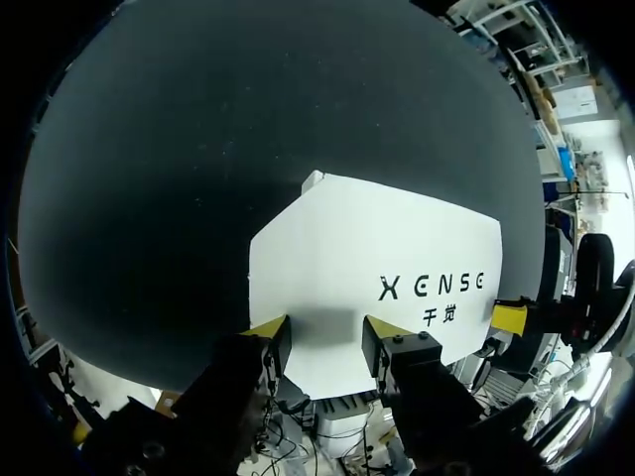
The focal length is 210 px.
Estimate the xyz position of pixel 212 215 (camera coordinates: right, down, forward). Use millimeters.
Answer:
(-79, -21, 129)

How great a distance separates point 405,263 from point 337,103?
0.468 ft

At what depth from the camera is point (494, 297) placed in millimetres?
177

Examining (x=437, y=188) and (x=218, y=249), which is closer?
(x=218, y=249)

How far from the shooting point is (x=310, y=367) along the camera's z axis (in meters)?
0.120

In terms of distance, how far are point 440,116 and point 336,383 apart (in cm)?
29.0

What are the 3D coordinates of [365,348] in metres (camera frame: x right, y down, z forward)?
(0.023, 0.061, 0.112)

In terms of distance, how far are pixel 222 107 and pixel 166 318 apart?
0.558ft

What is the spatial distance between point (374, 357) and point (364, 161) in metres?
0.143

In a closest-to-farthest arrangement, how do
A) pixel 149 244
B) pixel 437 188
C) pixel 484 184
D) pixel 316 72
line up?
pixel 149 244 → pixel 316 72 → pixel 437 188 → pixel 484 184

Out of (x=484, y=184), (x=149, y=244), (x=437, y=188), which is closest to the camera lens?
(x=149, y=244)

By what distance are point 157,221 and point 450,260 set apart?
0.225m

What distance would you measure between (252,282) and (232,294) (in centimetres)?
3.4

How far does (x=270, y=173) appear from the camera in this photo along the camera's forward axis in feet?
0.457

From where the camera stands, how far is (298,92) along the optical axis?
0.140 meters

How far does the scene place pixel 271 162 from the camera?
139 millimetres

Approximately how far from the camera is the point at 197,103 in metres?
0.116

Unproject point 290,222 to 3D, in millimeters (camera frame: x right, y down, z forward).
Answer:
(-20, -13, 114)

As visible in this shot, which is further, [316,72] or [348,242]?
[316,72]

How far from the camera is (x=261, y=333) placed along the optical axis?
0.301 ft

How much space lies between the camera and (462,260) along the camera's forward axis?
0.149m

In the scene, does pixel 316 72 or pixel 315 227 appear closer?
pixel 315 227

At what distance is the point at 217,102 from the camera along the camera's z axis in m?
0.121
